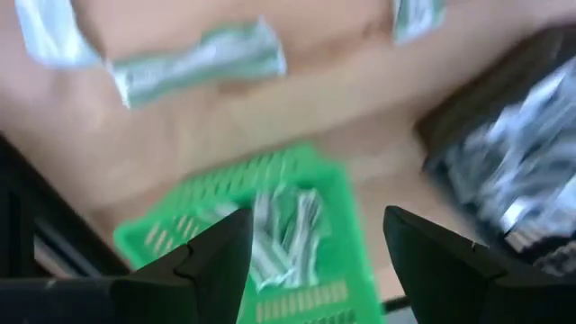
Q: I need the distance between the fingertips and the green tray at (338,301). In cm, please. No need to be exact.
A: My estimate: 14 cm.
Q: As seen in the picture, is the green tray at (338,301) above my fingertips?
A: No.
